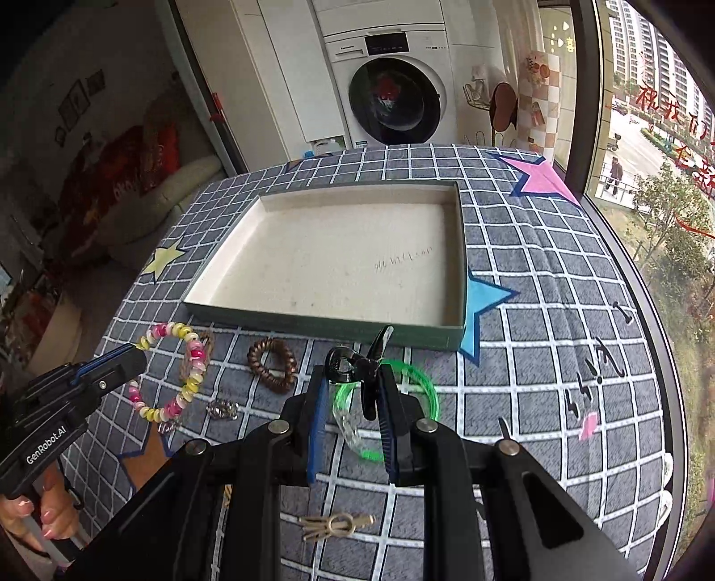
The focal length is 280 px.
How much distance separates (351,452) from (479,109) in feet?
4.96

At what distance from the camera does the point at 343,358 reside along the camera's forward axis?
0.409 feet

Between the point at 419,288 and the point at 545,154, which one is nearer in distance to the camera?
the point at 419,288

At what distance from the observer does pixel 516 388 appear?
6.84 inches

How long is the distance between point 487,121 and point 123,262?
88.02 inches

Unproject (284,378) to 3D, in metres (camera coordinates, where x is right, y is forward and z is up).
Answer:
(-0.052, 0.211, -0.059)

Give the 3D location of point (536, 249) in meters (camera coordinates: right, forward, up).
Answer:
(0.201, 0.243, 0.060)

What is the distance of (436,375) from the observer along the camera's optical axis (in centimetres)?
19.8

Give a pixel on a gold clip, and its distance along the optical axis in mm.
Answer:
(335, 525), 143 mm

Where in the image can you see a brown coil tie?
(273, 364)

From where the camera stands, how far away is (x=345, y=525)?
0.466 ft

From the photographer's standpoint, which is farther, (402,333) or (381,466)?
(402,333)

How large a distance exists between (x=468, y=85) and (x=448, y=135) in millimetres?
313

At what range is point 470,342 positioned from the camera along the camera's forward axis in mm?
207

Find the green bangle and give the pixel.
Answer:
[425, 380]

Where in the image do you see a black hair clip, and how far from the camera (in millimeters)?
[353,367], 119 millimeters

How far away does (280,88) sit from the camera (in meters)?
1.05

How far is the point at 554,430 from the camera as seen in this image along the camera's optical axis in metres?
0.14

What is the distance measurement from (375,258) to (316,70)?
4.459 ft

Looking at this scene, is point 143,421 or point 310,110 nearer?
point 143,421

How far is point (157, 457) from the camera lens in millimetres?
194
